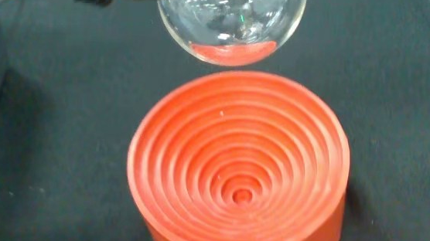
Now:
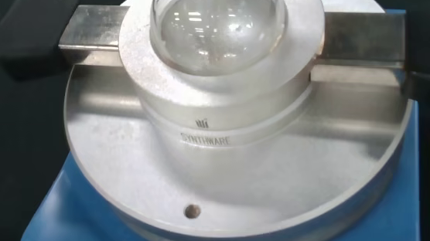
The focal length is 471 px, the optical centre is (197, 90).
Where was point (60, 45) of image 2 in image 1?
out of view
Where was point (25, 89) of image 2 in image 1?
out of view
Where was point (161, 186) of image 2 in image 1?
out of view
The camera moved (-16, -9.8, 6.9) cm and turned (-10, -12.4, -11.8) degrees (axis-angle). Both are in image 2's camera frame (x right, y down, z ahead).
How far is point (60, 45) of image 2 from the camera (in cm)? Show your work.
Match in image 1: out of view, so can't triangulate
Estimated depth ≈ 19.9 cm
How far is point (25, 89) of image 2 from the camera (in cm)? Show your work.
Match in image 1: out of view, so can't triangulate
Estimated depth ≈ 33.2 cm
